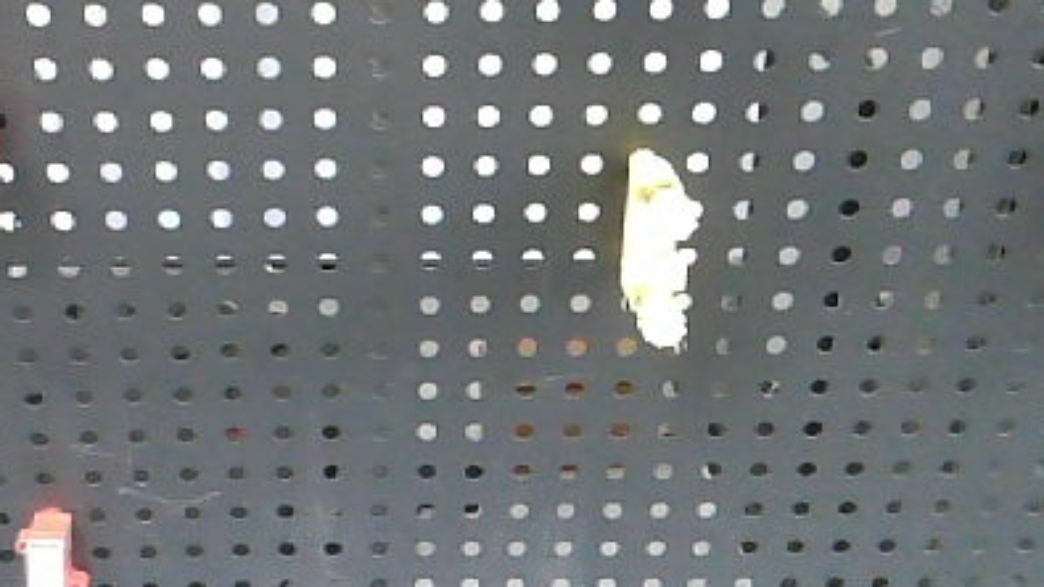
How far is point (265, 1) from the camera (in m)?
0.361
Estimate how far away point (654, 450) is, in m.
0.429
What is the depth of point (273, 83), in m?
0.372
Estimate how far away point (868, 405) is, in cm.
42.6
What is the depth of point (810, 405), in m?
0.426
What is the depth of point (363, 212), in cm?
39.3
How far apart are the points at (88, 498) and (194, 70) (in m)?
0.155
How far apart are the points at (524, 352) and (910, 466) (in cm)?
14.0
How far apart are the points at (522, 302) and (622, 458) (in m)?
0.068
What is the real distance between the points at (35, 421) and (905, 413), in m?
0.283
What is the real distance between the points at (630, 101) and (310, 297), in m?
0.113
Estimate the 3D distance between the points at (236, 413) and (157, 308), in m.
0.046
